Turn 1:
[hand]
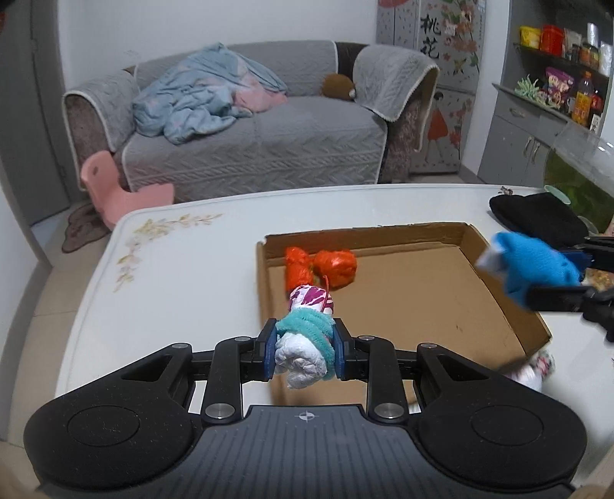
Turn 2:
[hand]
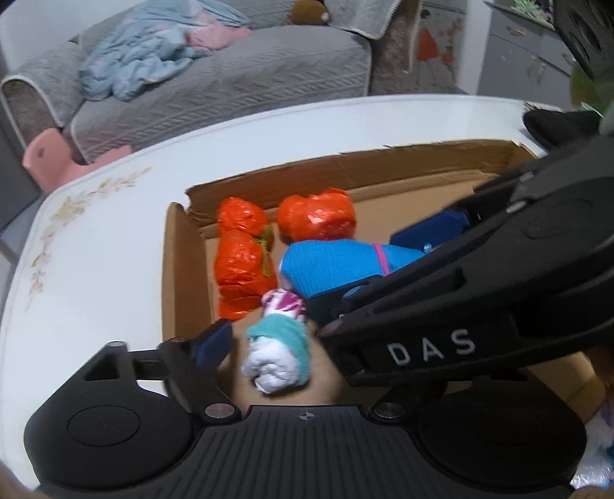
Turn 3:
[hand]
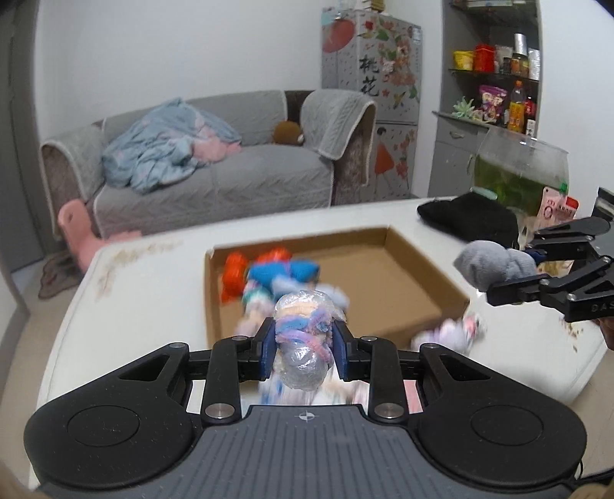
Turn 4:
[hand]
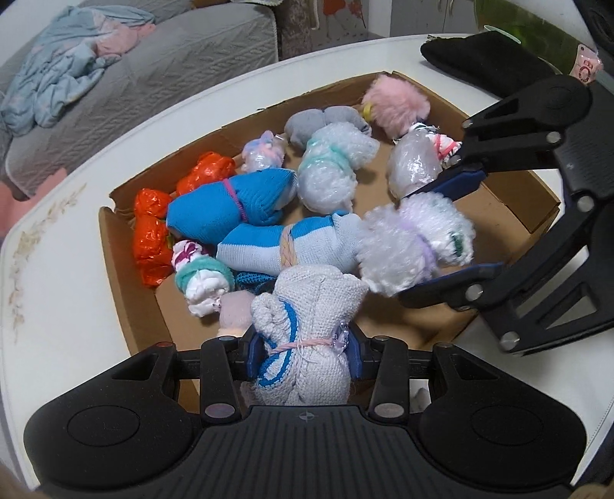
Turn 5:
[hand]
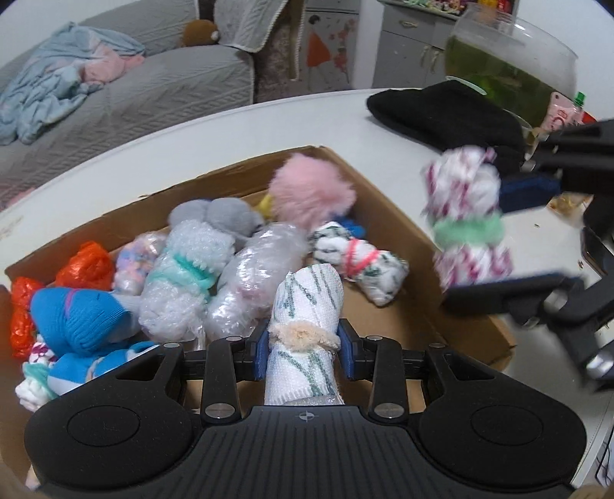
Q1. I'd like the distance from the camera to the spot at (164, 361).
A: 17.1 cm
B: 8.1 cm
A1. B: 8.1 cm

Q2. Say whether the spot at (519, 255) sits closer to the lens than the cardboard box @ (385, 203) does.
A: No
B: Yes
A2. A: No

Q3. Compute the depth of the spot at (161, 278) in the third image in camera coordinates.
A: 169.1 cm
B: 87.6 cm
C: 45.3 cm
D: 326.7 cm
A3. C: 45.3 cm

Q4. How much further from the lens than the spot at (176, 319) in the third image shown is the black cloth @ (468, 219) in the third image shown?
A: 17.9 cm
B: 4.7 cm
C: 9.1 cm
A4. A: 17.9 cm

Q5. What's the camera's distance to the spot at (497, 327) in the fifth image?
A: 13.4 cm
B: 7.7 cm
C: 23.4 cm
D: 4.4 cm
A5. A: 13.4 cm

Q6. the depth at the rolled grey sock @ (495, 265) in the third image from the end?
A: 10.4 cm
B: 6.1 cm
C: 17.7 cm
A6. C: 17.7 cm

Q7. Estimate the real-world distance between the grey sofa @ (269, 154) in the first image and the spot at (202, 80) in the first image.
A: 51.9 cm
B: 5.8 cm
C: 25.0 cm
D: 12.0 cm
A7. A: 51.9 cm

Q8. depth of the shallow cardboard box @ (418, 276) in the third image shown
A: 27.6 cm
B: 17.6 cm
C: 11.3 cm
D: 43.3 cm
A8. D: 43.3 cm

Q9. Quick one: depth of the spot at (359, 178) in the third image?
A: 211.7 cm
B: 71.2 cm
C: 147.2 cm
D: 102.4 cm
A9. C: 147.2 cm

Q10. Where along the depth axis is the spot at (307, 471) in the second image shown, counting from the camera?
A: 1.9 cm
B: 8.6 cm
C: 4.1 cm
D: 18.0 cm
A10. C: 4.1 cm

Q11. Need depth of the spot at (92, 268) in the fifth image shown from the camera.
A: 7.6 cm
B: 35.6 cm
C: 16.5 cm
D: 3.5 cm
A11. C: 16.5 cm

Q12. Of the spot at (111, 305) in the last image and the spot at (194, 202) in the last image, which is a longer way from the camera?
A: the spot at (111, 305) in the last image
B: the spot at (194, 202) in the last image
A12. B: the spot at (194, 202) in the last image

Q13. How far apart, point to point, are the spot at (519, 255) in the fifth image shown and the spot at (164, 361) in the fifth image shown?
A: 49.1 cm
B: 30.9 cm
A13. B: 30.9 cm

